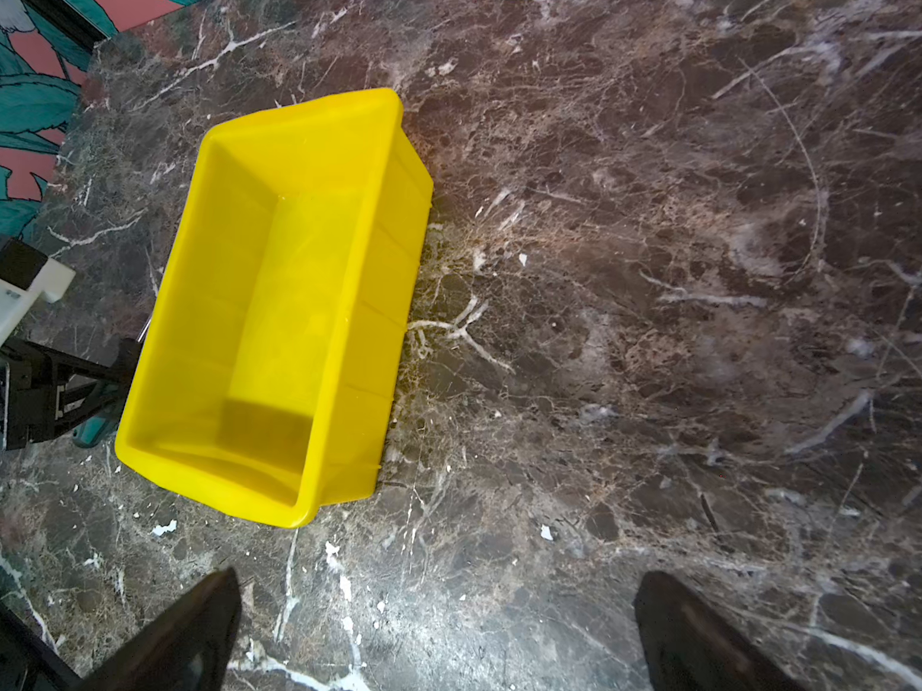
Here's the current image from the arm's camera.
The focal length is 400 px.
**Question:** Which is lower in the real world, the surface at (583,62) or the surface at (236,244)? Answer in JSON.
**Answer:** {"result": "surface at (583,62)"}

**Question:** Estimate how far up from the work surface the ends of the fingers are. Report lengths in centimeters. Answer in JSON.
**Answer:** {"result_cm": 14.5}

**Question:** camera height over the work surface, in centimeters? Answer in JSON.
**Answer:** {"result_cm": 24.1}

